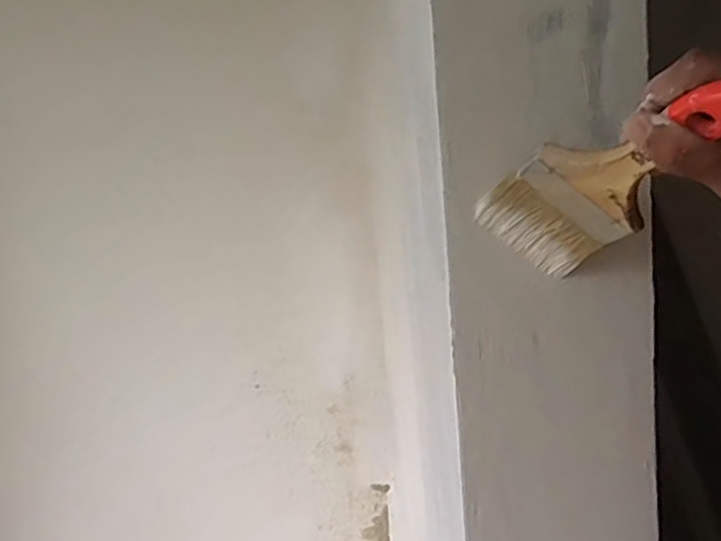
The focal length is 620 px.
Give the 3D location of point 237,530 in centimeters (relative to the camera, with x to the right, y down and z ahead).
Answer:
(-29.0, 61.3, 147.0)

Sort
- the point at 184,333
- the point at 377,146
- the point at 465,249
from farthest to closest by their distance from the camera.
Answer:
the point at 184,333, the point at 377,146, the point at 465,249

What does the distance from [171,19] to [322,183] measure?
46.8 centimetres

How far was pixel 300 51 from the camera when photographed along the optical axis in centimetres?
128.6

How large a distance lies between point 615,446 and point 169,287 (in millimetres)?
1148

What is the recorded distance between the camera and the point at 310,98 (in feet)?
4.29

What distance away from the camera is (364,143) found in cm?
129.6

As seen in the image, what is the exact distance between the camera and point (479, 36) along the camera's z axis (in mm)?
421

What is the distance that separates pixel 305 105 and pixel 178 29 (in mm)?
320

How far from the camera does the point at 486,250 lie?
0.44m

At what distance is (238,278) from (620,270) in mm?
1083

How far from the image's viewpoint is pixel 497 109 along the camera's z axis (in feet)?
1.41

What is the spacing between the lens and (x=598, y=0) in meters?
0.42

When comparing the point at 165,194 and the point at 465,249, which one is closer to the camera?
the point at 465,249

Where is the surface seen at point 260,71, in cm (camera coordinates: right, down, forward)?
(-21.3, -42.3, 132.4)

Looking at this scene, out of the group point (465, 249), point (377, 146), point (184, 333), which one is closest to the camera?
point (465, 249)

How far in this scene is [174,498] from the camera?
1493 millimetres

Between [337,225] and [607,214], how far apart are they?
101.0cm

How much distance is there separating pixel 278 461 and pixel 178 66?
2.939 feet

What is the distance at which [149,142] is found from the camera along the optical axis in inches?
54.02

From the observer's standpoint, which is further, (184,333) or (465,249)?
(184,333)

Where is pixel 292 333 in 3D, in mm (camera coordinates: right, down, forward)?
(-152, 142, 1391)

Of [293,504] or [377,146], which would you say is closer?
[377,146]
